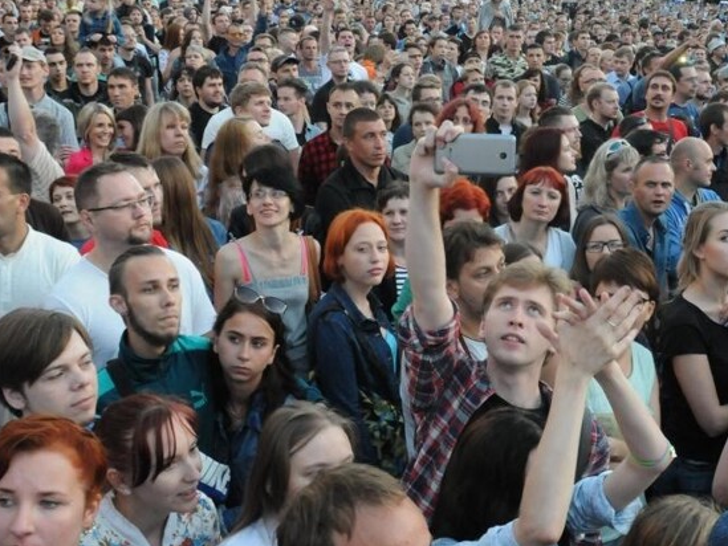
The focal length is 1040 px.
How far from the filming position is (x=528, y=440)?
8.75 feet

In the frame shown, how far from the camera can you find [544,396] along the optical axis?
327 centimetres

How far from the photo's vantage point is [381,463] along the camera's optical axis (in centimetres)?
422

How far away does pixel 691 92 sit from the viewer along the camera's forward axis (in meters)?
10.5

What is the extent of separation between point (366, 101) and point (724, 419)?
4.56 m

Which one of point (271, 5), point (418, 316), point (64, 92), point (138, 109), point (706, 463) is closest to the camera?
point (418, 316)

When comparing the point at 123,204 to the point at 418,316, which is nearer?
the point at 418,316

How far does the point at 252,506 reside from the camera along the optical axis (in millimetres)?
2867

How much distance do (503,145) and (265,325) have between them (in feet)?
3.96

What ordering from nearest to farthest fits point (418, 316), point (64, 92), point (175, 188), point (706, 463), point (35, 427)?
point (35, 427)
point (418, 316)
point (706, 463)
point (175, 188)
point (64, 92)

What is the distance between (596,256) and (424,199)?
2.05 meters

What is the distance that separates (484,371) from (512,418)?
1.89 feet

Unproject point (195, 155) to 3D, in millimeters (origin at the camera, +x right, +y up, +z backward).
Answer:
(-1137, 795, -7174)

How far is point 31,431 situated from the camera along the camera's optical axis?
2.57m

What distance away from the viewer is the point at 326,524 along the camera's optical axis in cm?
220

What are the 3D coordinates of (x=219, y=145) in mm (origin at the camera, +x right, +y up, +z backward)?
(-913, 812, -6708)

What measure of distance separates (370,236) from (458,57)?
36.4ft

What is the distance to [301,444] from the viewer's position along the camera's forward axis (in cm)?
287

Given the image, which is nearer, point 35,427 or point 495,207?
point 35,427

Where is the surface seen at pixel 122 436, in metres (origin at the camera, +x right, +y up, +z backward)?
(-0.67, -0.46, -2.95)

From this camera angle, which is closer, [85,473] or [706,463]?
[85,473]

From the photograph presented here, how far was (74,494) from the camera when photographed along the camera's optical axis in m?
2.54

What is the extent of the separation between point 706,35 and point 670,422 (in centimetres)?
1775
